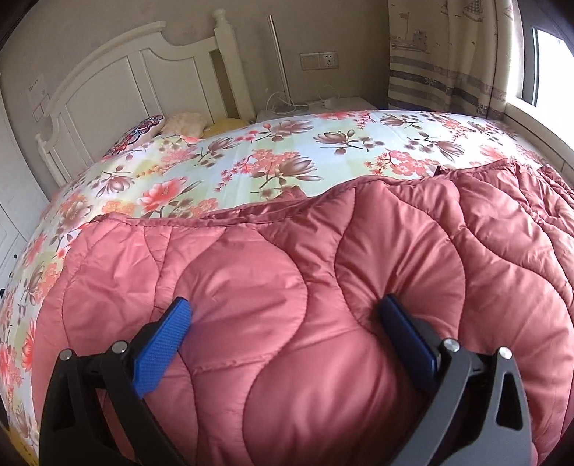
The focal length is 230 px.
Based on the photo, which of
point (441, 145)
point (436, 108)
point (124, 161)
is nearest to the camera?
point (441, 145)

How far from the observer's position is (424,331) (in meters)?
0.07

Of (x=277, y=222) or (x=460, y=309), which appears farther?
(x=277, y=222)

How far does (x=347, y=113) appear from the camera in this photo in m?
0.37

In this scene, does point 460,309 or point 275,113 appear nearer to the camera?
point 460,309

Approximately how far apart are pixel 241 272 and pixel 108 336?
88 millimetres

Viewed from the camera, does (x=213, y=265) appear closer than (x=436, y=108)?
Yes

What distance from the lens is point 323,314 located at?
96mm

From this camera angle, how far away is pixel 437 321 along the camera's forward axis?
0.275 feet

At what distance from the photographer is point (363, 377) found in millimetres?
74

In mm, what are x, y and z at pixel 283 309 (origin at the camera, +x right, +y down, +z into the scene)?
(-1, 34, 98)

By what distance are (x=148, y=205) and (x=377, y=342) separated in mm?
305

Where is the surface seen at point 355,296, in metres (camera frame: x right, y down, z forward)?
(0.033, 0.031, 0.103)

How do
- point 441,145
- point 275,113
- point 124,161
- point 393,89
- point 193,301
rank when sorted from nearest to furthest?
point 193,301 → point 441,145 → point 124,161 → point 393,89 → point 275,113

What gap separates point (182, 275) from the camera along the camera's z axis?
0.12m

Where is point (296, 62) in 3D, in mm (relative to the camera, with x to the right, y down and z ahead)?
(44, -748, 789)

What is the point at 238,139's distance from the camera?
1.147 ft

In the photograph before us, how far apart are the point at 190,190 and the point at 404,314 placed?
0.27m

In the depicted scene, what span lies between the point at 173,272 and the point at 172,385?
6.7 centimetres

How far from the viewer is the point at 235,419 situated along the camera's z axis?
0.06 meters

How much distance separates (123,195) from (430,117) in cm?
55.0

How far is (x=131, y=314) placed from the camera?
101 mm

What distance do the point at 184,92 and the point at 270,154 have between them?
86.5 centimetres
